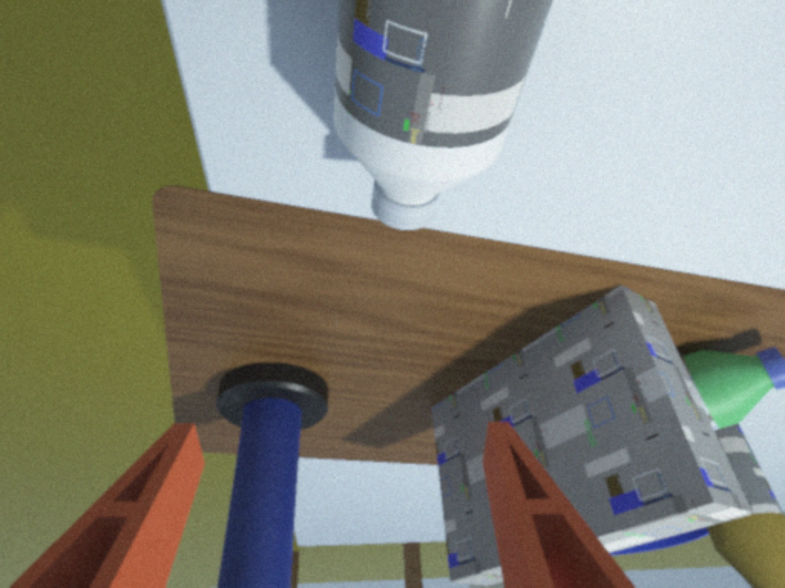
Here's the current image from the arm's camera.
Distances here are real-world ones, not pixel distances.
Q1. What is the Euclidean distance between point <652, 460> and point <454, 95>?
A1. 24 centimetres

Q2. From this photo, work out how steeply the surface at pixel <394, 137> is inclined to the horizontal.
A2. 24 degrees

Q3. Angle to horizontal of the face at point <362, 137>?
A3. 45 degrees

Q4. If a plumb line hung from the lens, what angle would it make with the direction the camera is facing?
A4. 51 degrees

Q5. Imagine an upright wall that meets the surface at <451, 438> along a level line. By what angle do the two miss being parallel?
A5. 0 degrees

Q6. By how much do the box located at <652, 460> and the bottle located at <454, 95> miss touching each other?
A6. 17 centimetres

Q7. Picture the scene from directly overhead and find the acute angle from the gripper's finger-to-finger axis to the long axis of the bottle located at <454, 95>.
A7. 83 degrees

